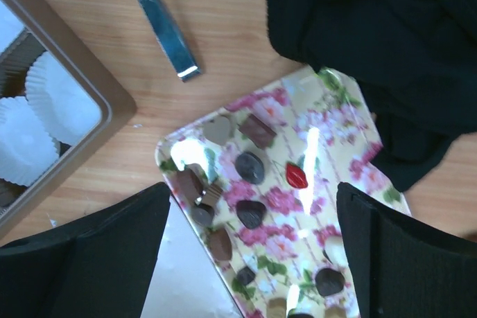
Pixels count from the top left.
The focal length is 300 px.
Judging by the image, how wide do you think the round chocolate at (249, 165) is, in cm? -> 3.4 centimeters
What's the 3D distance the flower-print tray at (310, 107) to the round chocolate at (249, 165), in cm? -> 8.5 centimeters
